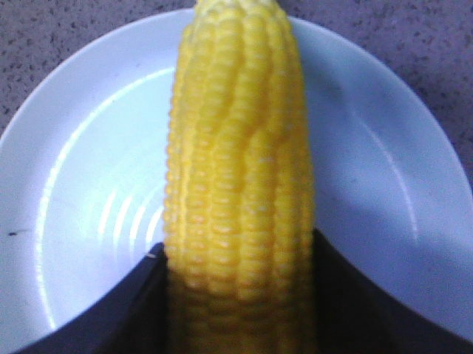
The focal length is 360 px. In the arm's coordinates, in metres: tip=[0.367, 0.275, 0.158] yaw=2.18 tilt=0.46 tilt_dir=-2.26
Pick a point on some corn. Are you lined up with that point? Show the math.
Corn: pixel (239, 212)
Going straight down, the gripper lands at: (243, 268)
Gap right in the image ≈ 0.002 m
Gap up in the image ≈ 0.018 m
Image right, in the arm's axes = (cos(yaw), sin(yaw)) = (cos(2.18), sin(2.18)) = (-0.572, 0.820)
Image up, in the arm's axes = (-sin(yaw), cos(yaw)) = (-0.820, -0.572)
Move = gap right * image right + gap up * image up = 0.002 * (-0.572, 0.820) + 0.018 * (-0.820, -0.572) = (-0.016, -0.009) m
Goal = tip + move = (0.367, 0.275) + (-0.016, -0.009) = (0.351, 0.266) m
Distance to move = sqrt((-0.016)^2 + (-0.009)^2) = 0.018 m
Lined up (within 0.02 m)? 0.018 < 0.02, so yes
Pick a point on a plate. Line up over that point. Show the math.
Plate: pixel (83, 166)
Going straight down, the gripper lands at: (243, 268)
Gap right in the image ≈ -0.069 m
Gap up in the image ≈ 0.037 m
Image right, in the arm's axes = (cos(yaw), sin(yaw)) = (cos(2.18), sin(2.18)) = (-0.572, 0.820)
Image up, in the arm's axes = (-sin(yaw), cos(yaw)) = (-0.820, -0.572)
Move = gap right * image right + gap up * image up = -0.069 * (-0.572, 0.820) + 0.037 * (-0.820, -0.572) = (0.009, -0.078) m
Goal = tip + move = (0.367, 0.275) + (0.009, -0.078) = (0.376, 0.197) m
Distance to move = sqrt(0.009^2 + (-0.078)^2) = 0.079 m
Lined up already (within 0.02 m)? 0.079 >= 0.02, so no
